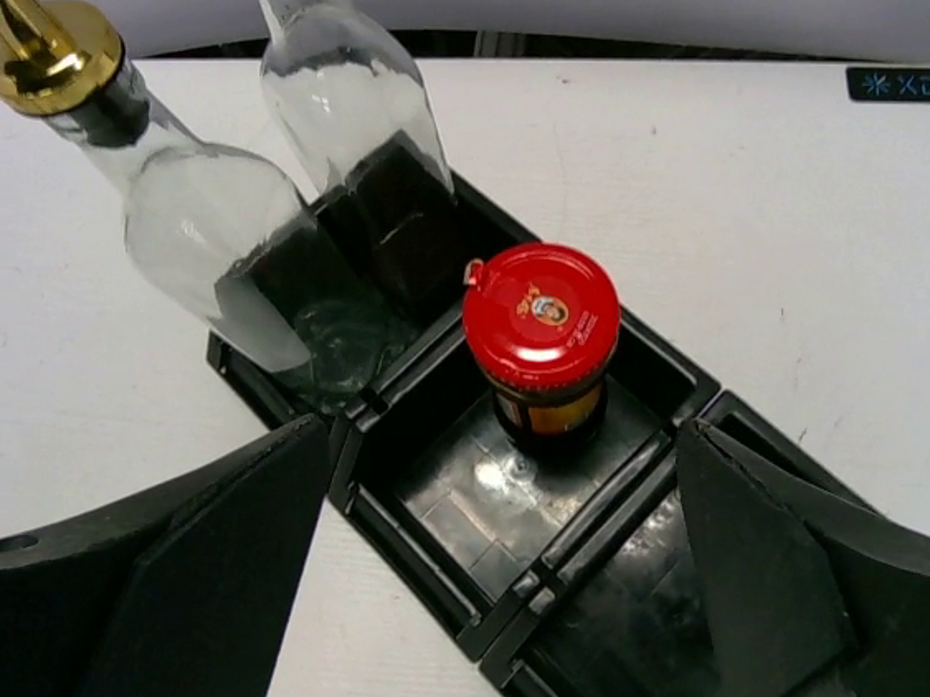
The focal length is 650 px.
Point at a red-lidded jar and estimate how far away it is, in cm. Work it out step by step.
Location: (540, 309)
Opposite edges: (469, 346), (615, 346)
Size in the image = 615 - 469 = 146 px
Physical size ~ 6.0 cm
Depth = focal length * physical size / size in the image = 650 * 6.0 / 146 = 26.7 cm
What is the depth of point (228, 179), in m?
0.226
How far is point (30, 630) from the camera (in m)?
0.060
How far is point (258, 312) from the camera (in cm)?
27.2
